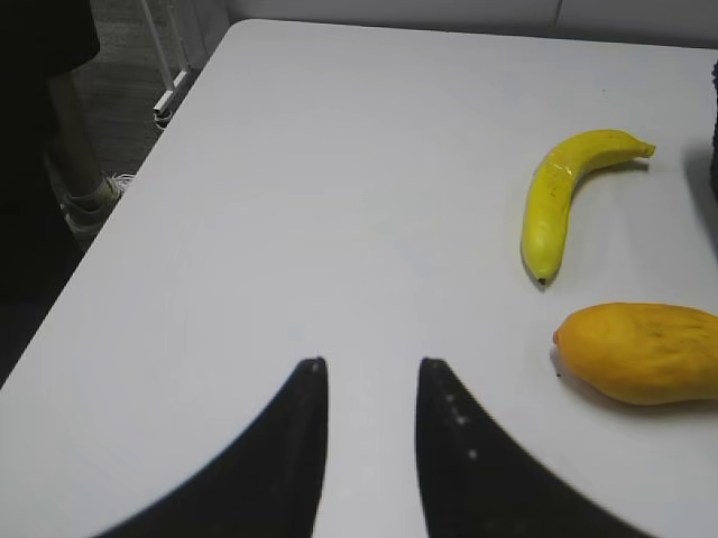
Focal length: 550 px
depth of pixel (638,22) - 56.3 centimeters
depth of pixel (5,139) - 62.6 centimeters
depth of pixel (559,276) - 38.4 centimeters
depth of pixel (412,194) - 43.9 centimeters
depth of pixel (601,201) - 42.5 centimeters
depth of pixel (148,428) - 33.7 centimeters
